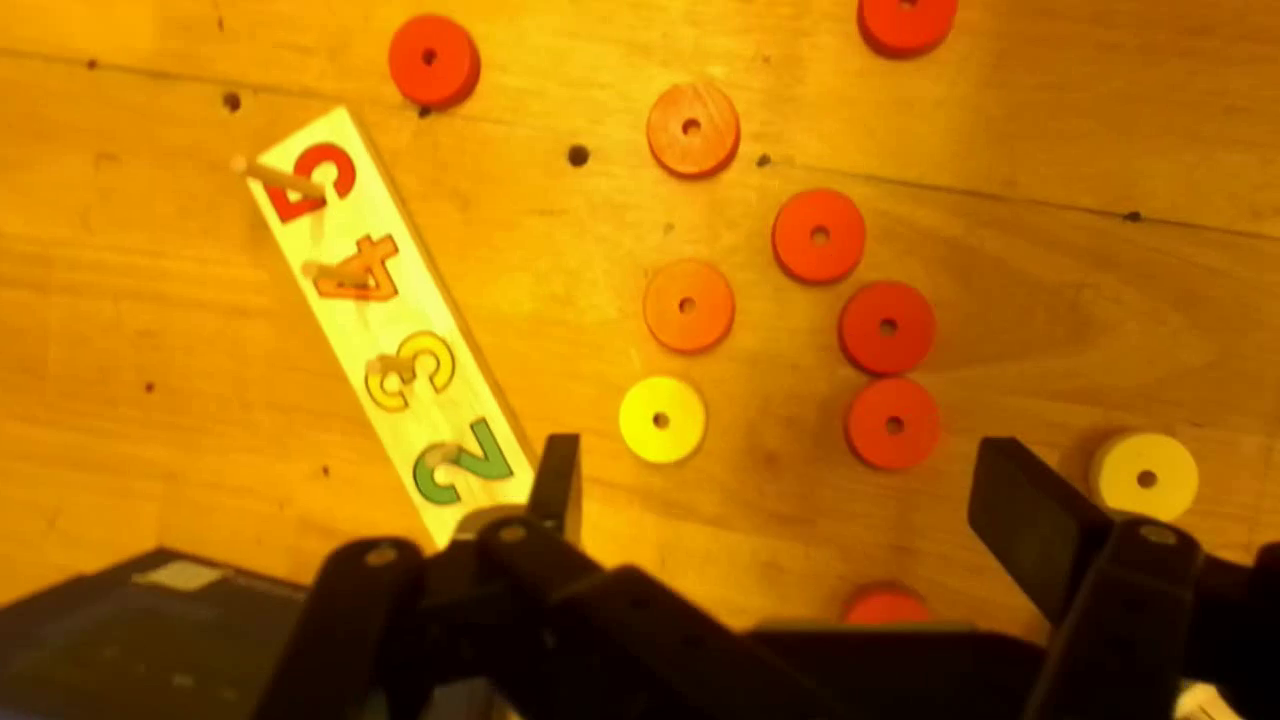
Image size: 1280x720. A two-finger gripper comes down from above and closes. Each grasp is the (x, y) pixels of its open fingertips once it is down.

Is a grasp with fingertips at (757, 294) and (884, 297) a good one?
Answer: No

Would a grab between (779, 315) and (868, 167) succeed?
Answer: Yes

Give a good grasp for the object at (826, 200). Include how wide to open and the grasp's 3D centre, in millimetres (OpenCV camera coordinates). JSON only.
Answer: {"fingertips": [[747, 268], [885, 205]], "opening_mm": 60, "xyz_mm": [70, -51, 297]}

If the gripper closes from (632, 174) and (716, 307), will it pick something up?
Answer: No

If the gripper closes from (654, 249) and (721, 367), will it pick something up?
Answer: Yes

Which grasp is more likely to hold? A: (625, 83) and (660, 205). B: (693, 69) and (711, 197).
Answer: B

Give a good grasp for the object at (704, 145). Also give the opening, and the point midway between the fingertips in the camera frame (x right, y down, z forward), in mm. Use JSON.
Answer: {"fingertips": [[626, 151], [765, 119]], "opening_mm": 58, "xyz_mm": [21, -93, 300]}

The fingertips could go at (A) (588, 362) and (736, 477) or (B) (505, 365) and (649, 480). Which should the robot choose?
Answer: A

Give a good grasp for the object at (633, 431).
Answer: [[607, 379], [721, 454]]

